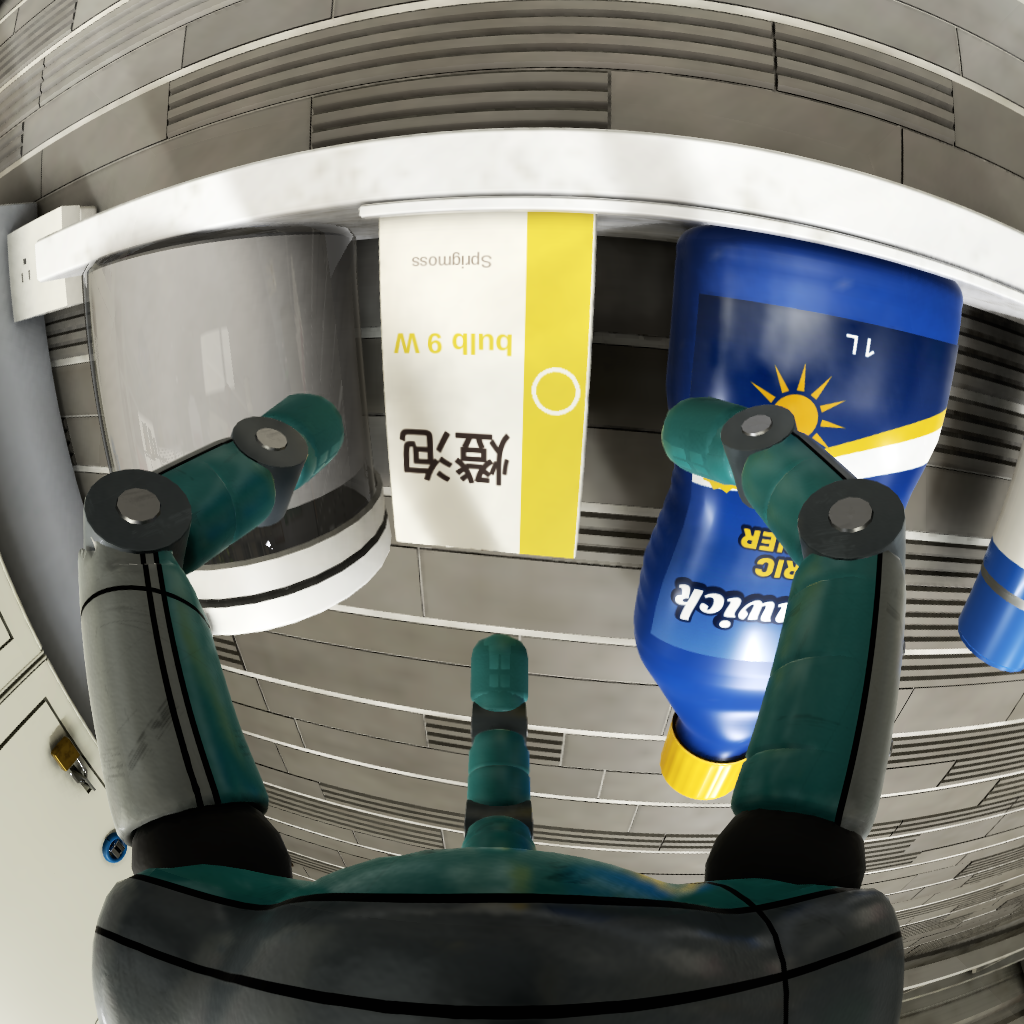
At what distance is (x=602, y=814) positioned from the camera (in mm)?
454

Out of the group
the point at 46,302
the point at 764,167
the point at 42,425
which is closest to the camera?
the point at 764,167

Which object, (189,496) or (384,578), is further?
(384,578)

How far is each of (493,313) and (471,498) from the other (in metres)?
0.058

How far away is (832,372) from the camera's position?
0.136m

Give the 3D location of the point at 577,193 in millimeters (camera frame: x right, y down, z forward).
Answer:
(17, -82, 119)

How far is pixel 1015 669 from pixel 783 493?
302mm

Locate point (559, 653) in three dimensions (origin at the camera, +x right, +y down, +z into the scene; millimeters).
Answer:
(34, 102, 369)

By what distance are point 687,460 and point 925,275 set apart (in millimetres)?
110

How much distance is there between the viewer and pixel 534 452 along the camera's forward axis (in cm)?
15.7

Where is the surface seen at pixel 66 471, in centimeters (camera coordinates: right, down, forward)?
(-41.1, -3.7, 36.4)

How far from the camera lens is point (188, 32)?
203 millimetres

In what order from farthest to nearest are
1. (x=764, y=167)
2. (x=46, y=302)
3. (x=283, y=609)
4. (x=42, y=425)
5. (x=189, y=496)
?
(x=42, y=425)
(x=46, y=302)
(x=283, y=609)
(x=764, y=167)
(x=189, y=496)

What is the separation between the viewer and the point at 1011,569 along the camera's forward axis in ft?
0.655

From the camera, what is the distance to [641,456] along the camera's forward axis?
11.66 inches

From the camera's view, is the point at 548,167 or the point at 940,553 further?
the point at 940,553

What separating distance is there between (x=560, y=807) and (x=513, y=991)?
51.4 cm

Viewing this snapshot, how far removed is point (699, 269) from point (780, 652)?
12.7 cm

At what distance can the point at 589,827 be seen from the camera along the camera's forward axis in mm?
468

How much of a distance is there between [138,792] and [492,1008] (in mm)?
44

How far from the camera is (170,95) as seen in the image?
22.8 cm

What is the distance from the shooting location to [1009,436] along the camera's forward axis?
0.240 meters

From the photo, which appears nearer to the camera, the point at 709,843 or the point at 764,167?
the point at 764,167
